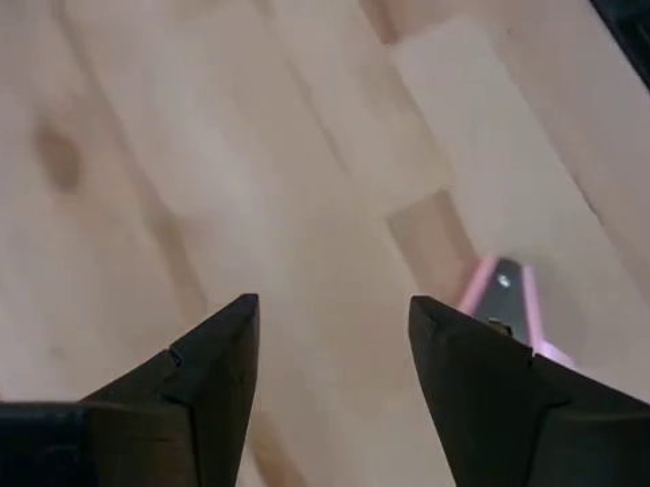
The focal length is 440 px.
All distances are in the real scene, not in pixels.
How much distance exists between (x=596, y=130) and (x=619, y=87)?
0.078 ft

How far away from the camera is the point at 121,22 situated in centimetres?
20.2

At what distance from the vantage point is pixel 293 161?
7.68 inches

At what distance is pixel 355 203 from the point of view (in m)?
0.193

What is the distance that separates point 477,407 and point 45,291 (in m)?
0.183

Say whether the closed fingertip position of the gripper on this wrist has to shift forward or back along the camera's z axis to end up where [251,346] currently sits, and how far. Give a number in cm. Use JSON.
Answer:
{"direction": "back", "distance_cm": 1.9}

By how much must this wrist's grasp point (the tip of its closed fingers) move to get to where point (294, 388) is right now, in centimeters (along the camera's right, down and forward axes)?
(-1.6, 4.0, 7.1)

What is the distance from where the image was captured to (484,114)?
0.201 metres

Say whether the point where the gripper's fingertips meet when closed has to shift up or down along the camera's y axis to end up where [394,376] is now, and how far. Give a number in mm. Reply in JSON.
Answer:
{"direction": "down", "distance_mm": 35}

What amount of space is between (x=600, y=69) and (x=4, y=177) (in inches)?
10.84

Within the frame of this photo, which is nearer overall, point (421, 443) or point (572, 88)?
point (421, 443)

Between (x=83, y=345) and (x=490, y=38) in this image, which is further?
(x=490, y=38)

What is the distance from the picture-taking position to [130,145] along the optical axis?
19.4 cm

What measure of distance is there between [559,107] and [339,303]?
5.22 inches

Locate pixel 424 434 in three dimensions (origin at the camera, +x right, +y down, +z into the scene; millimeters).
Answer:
(40, 78, 180)

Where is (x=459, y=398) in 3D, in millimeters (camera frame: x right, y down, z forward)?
(25, 29, 83)

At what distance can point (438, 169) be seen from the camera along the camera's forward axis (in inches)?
7.74

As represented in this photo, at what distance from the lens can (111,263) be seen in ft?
0.609

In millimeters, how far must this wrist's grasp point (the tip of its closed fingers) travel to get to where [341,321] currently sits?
77

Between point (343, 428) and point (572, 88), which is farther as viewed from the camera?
point (572, 88)

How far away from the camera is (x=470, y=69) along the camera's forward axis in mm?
204

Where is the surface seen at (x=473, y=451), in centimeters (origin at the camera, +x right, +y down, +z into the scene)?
(2.6, 3.7, 7.8)

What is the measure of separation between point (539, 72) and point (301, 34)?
0.361 feet

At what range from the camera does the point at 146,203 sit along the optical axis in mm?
190

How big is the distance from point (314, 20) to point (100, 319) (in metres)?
0.166
